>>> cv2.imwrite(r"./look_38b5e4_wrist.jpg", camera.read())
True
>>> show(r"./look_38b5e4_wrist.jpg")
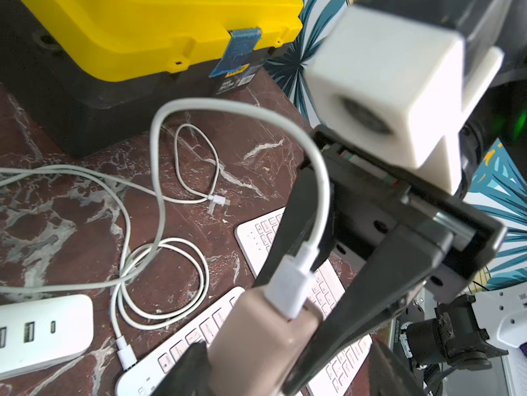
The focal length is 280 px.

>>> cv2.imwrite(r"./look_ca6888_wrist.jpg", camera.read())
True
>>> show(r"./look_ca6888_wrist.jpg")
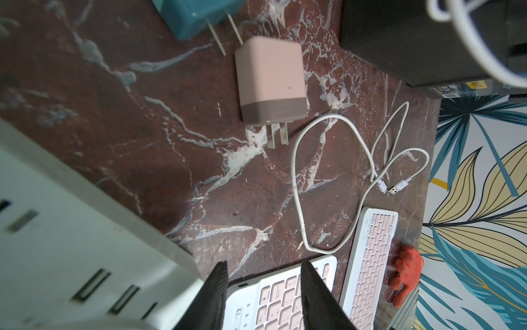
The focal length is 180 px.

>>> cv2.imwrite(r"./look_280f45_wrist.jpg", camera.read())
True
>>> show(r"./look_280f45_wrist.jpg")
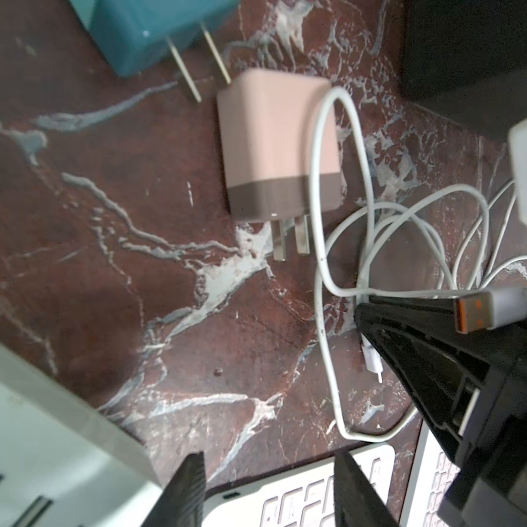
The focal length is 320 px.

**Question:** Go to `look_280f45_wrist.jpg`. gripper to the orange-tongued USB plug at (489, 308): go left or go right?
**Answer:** Right.

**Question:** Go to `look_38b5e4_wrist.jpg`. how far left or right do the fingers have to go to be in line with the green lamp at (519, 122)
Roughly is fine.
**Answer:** 14 centimeters right.

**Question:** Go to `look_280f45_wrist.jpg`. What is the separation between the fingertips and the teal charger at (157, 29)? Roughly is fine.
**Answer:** Around 11 centimeters.

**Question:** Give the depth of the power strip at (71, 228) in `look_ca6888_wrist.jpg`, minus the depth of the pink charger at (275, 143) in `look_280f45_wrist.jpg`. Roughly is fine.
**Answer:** -4 centimeters.

